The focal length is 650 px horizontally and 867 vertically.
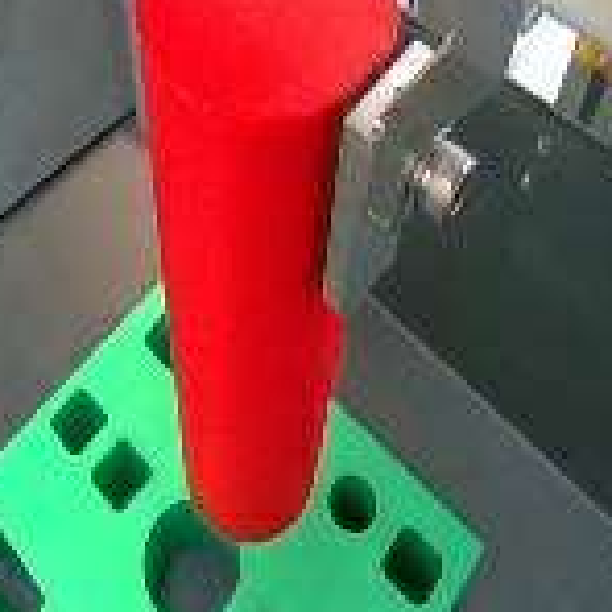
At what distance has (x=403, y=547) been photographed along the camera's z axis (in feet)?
1.205

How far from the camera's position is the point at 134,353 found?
394mm

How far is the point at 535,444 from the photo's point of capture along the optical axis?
1.438 feet

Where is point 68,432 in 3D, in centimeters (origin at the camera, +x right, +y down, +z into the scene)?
(-14.7, 5.9, 38.4)

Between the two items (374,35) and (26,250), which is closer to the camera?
(374,35)

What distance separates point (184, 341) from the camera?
15.7cm

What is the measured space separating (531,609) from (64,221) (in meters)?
0.389

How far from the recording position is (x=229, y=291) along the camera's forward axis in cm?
13.5

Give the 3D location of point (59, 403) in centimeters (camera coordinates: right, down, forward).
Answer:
(-14.8, 4.4, 37.4)

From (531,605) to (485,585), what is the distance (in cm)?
2.6

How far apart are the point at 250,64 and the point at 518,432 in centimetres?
37.6

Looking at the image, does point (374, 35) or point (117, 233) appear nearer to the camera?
point (374, 35)

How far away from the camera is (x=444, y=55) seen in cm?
10.9

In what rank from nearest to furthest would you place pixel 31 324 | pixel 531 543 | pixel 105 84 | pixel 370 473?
pixel 370 473 → pixel 531 543 → pixel 31 324 → pixel 105 84

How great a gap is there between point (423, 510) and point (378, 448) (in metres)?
0.036

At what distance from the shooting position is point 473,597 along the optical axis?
1.282 ft

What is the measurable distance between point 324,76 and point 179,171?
0.030m

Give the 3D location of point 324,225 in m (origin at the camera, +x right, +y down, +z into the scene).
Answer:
(0.003, -0.012, 0.128)

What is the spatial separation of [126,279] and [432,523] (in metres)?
0.259

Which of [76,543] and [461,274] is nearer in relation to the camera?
[76,543]

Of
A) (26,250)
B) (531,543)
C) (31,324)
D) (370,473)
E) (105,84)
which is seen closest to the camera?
(370,473)

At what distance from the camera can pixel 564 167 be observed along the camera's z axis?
355mm

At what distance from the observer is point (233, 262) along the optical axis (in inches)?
5.06
